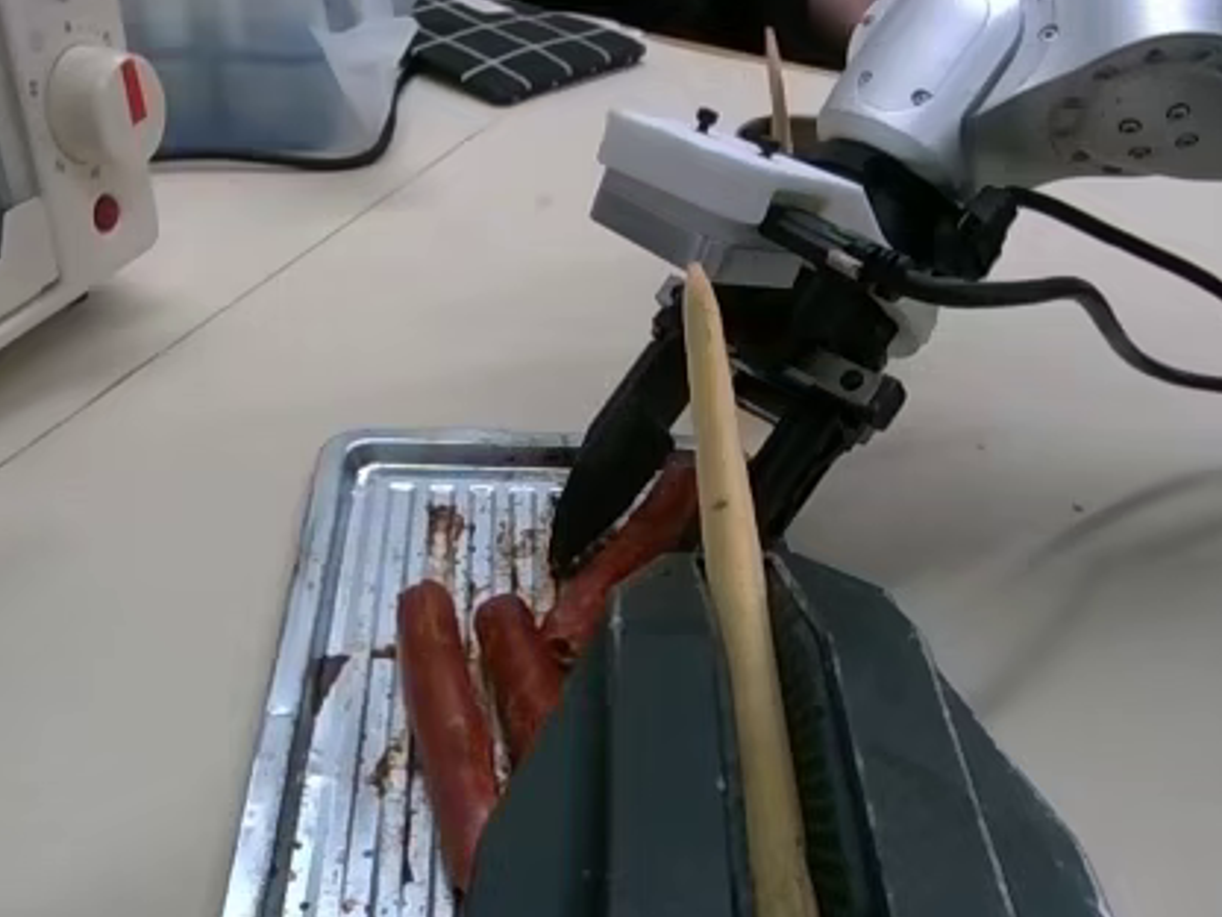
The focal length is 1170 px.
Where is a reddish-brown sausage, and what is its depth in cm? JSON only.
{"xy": [447, 721], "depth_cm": 26.6}
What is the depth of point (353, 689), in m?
0.282
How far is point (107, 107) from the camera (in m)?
0.355
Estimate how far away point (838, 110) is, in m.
0.314
